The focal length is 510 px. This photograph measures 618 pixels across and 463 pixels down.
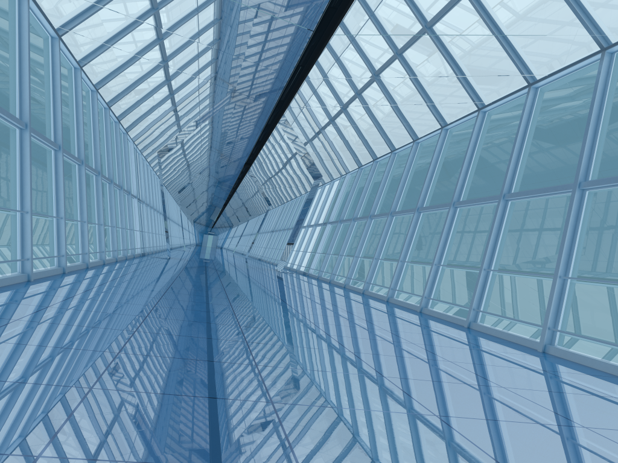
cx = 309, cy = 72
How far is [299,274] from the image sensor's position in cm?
2190

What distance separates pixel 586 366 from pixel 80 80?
11.3 m

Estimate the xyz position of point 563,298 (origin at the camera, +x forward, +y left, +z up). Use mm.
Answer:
(6782, -3376, -2999)

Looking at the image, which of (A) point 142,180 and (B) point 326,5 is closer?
(B) point 326,5

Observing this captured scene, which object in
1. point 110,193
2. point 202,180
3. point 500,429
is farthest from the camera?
point 202,180

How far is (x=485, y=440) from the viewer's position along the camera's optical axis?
108 inches

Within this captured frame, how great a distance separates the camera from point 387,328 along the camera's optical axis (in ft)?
23.2

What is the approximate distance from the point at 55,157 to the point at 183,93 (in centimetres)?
297

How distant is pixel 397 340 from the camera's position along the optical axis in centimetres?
598

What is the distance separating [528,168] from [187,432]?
41.0 metres

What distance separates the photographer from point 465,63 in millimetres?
8367

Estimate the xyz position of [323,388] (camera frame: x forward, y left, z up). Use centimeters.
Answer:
(341, -9, -211)

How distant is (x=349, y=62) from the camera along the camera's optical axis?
25.8ft

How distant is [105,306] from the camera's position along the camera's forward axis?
587 cm

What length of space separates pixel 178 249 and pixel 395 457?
39707 mm

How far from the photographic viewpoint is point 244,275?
624 inches

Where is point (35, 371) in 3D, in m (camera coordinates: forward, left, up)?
(3.01, 1.61, -1.76)

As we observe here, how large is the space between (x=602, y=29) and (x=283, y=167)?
45.2 ft

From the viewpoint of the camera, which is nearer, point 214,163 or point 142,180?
point 214,163

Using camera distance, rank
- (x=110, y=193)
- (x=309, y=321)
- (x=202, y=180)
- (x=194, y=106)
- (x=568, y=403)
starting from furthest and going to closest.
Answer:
(x=202, y=180), (x=110, y=193), (x=194, y=106), (x=309, y=321), (x=568, y=403)

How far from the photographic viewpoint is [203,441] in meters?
2.26

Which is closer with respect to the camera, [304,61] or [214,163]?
[304,61]

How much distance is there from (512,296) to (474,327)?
29652mm
